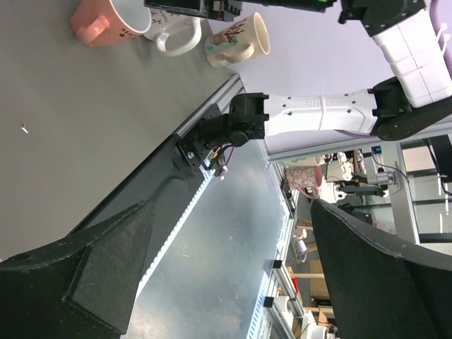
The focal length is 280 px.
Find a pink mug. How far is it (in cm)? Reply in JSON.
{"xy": [101, 22], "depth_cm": 31.3}
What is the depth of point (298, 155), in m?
0.891
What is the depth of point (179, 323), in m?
0.447
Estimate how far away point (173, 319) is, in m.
0.437
